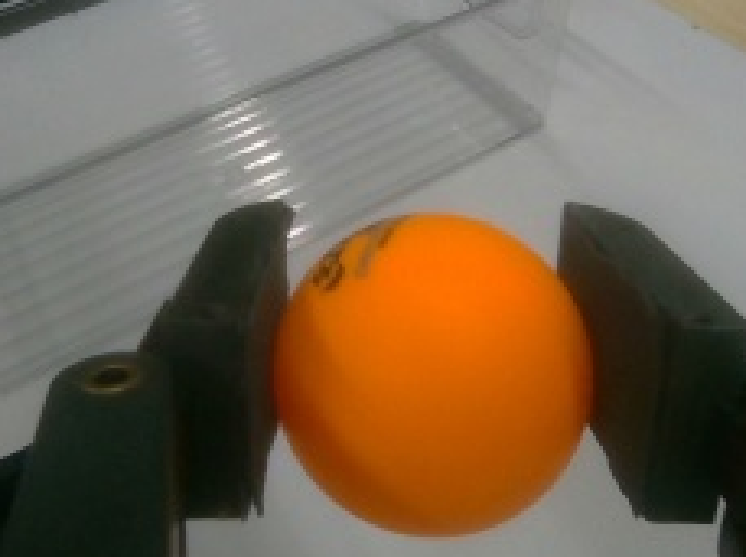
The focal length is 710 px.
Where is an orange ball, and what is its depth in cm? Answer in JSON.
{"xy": [431, 363], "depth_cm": 7.1}
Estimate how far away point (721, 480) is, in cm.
7.1
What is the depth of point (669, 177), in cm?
27.5
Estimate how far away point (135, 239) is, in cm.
22.0
